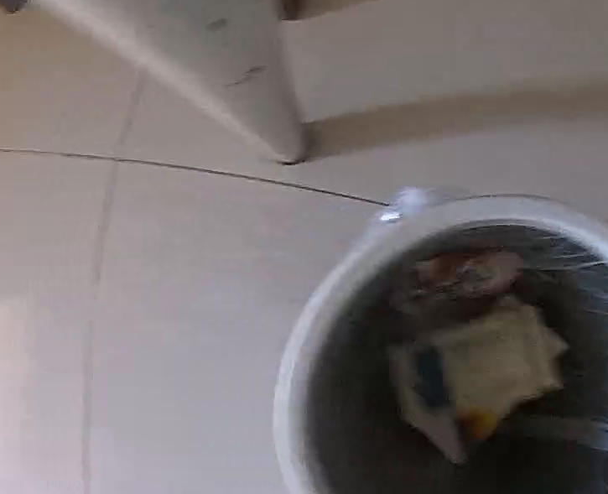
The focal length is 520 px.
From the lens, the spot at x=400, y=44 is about 21 in away.
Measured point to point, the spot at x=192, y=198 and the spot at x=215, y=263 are 3 in apart.
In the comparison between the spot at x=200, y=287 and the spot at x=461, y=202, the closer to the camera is the spot at x=461, y=202.
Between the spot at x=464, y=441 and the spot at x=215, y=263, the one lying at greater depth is the spot at x=215, y=263.
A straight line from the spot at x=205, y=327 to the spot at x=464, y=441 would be 12 in long.
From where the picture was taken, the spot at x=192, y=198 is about 21 in away.
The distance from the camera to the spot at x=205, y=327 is 21 in.
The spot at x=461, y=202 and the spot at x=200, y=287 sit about 14 in from each other.
